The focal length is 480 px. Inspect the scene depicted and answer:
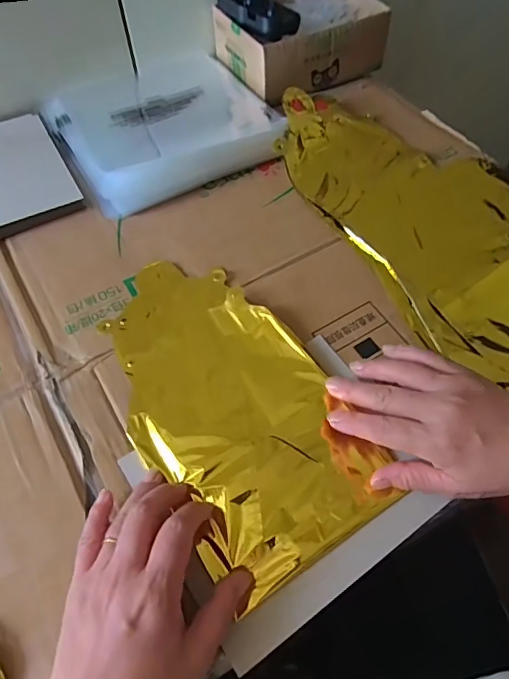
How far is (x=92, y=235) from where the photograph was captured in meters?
0.49

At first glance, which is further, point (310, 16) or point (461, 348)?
point (310, 16)

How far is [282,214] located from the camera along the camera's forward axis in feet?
1.61

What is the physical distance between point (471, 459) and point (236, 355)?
0.634 feet

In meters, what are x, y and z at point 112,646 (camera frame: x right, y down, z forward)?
(-0.076, 0.164, 0.253)

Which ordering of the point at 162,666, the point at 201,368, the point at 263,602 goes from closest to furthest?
the point at 162,666 → the point at 263,602 → the point at 201,368

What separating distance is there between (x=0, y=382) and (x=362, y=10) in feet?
2.05

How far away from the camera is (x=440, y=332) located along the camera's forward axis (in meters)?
0.41

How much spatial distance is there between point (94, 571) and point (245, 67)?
0.57 metres

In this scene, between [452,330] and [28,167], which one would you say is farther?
[28,167]

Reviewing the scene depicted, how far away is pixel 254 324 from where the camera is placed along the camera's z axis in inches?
16.12

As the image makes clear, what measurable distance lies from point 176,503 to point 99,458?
3.00 inches

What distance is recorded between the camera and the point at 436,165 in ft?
1.75

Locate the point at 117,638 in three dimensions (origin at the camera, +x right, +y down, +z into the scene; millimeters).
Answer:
(-73, 161, 254)

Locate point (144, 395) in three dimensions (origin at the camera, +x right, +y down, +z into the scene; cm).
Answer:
(-8.7, 4.5, 38.0)

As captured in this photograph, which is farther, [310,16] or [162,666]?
[310,16]

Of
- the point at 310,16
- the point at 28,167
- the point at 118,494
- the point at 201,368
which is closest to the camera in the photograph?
the point at 118,494

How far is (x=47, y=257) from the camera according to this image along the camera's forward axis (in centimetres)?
47.4

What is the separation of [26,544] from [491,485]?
31.5cm

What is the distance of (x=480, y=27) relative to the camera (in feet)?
4.07

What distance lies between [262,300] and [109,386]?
0.493 feet

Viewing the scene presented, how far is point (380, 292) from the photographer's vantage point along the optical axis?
0.44m

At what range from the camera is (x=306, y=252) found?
0.47 m
